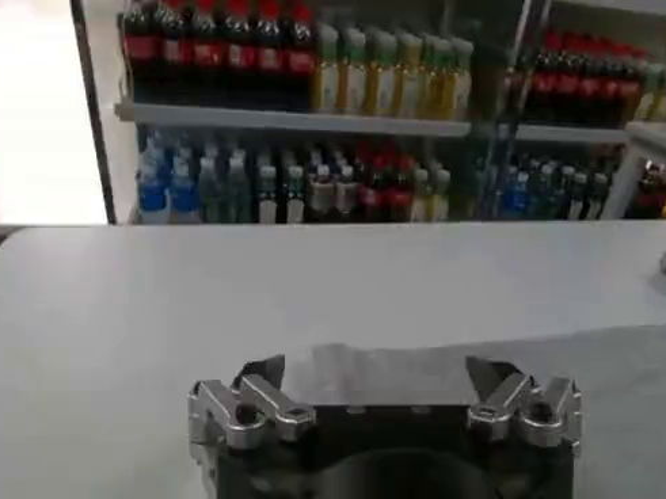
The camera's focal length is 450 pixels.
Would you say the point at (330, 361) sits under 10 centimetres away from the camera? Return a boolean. false
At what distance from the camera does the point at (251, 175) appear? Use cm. 119.2 centimetres
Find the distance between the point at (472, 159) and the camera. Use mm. 1236 millimetres
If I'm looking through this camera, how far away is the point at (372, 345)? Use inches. 11.5 inches
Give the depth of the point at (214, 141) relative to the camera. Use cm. 126.7 centimetres
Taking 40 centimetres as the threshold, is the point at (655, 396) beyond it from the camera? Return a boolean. false
